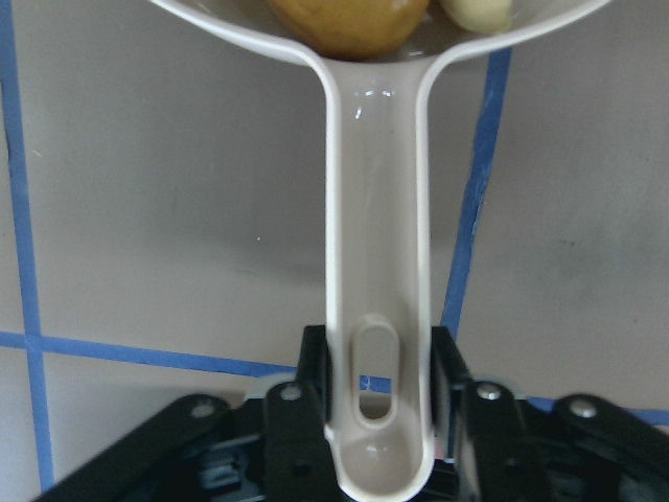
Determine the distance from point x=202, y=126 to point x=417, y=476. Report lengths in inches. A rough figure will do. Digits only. 7
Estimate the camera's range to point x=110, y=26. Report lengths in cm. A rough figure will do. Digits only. 24
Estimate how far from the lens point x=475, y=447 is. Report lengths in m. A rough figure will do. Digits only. 0.09
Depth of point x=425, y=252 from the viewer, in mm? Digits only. 151
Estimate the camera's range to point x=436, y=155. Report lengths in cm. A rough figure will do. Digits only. 24
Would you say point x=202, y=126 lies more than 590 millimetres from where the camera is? No.
